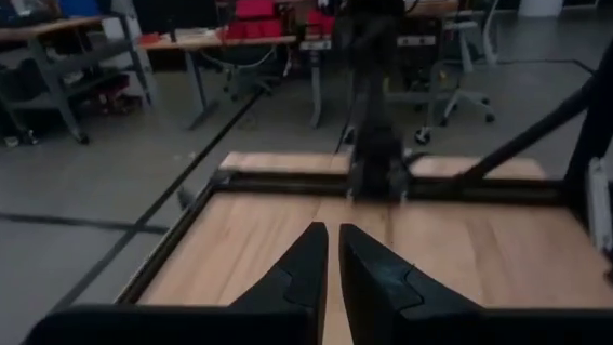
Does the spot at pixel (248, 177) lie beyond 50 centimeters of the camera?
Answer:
yes
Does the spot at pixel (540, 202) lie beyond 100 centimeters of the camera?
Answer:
no
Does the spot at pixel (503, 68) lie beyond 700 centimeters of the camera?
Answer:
no
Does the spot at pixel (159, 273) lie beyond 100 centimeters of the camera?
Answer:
no
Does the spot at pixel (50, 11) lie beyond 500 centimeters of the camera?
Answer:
no
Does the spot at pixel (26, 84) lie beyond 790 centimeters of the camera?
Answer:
no
